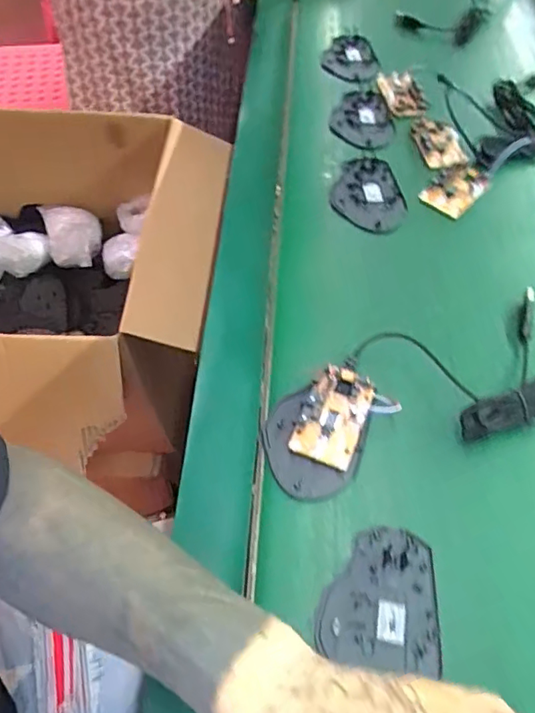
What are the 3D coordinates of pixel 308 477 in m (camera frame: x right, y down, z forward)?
(0.029, 0.087, 0.375)

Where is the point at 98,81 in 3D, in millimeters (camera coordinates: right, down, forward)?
(-290, -473, 904)

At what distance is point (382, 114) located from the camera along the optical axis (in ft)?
2.125

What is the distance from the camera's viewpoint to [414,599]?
331mm

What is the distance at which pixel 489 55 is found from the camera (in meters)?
0.775

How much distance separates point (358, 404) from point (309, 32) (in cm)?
61.8

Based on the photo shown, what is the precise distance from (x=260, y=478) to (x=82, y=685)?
0.778ft

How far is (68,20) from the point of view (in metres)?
0.844

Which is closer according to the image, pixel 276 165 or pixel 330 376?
pixel 330 376

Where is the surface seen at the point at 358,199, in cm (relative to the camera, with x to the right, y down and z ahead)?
(9.5, -16.4, 54.8)

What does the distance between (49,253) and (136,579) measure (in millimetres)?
712

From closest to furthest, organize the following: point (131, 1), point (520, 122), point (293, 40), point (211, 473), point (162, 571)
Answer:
point (162, 571) → point (211, 473) → point (520, 122) → point (293, 40) → point (131, 1)

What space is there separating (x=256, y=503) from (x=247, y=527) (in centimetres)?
1.8

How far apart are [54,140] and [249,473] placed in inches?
26.39

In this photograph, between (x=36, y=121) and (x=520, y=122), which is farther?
(x=36, y=121)

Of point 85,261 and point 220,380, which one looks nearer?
point 220,380

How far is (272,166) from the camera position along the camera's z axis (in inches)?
22.89

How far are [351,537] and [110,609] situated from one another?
0.533 feet

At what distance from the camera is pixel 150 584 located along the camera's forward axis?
0.269m

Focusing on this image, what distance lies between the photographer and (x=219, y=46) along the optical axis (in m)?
0.941

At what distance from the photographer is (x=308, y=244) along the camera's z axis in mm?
549

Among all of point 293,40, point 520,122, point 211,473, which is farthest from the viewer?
point 293,40

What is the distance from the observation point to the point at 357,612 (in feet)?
1.071
